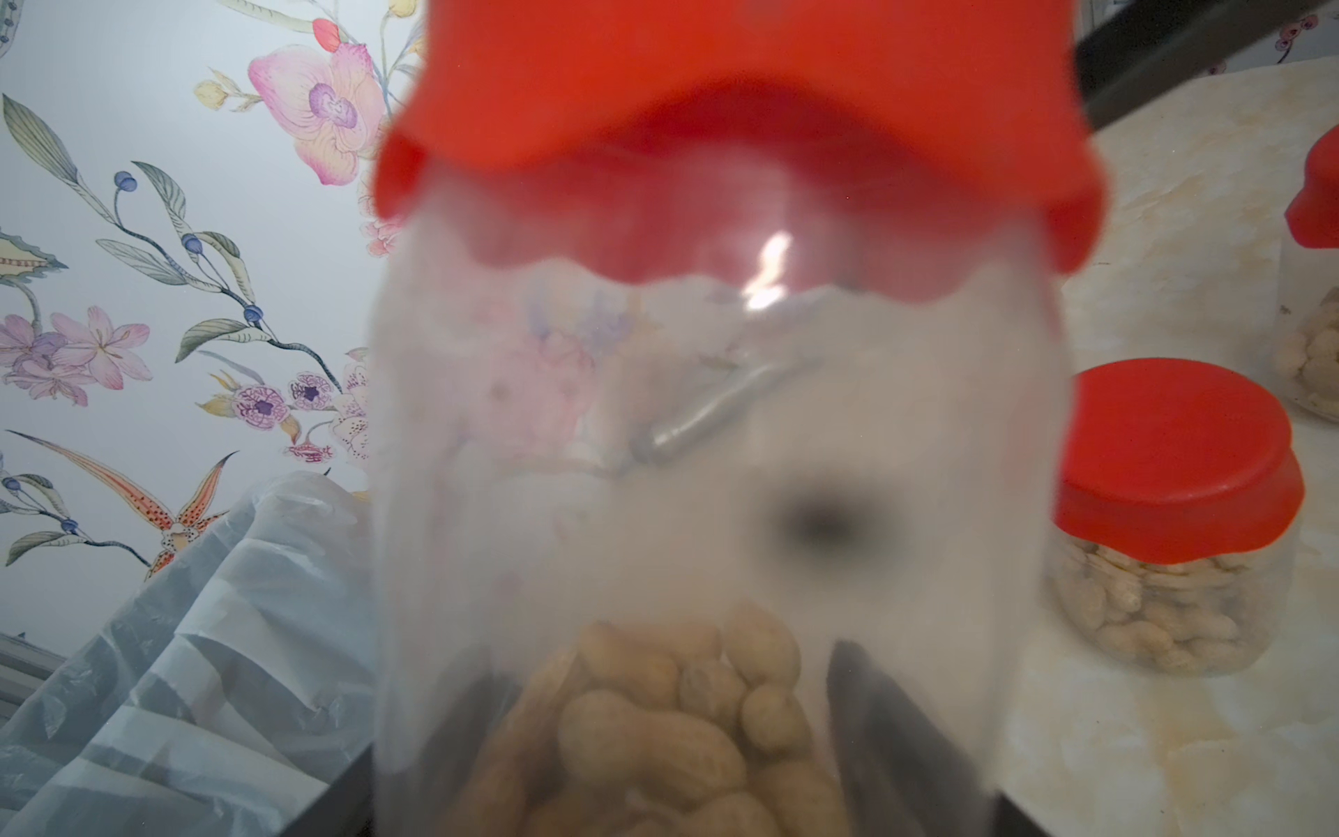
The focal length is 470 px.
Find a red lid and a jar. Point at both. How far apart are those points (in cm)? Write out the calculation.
Red lid: pixel (1183, 475), depth ≈ 14.9 cm
Jar: pixel (1174, 547), depth ≈ 14.9 cm
Difference in the image plane ≈ 2.2 cm
Depth difference = 14.9 - 14.9 = 0.0 cm
Total distance = √(difference in the image plane² + depth difference²) = √(2.2² + 0.0²) = 2.2 cm
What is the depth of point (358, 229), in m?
0.394
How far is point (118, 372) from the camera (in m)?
0.369
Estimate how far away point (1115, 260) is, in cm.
37.3
